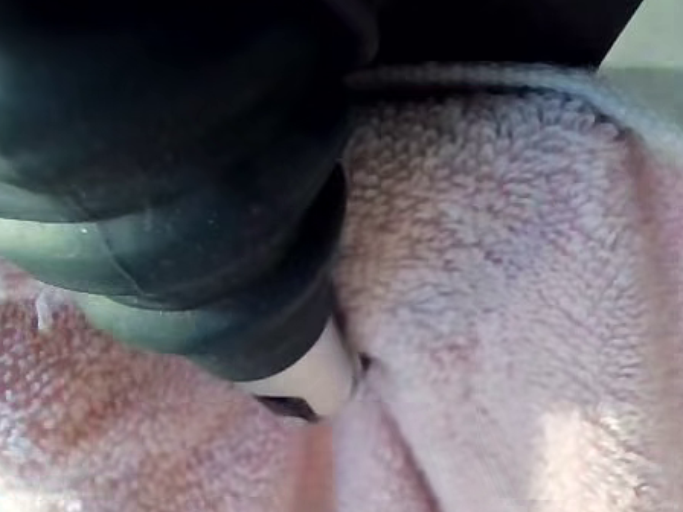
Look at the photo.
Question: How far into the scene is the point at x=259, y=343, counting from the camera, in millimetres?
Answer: 64 mm

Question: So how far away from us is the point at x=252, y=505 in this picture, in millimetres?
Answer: 91 mm

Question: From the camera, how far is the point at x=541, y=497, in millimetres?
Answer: 87 mm

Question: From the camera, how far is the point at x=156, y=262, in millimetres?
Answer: 55 mm

